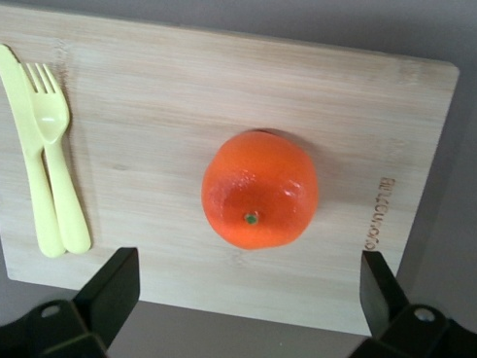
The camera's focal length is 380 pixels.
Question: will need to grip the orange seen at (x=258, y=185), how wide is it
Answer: 0.070 metres.

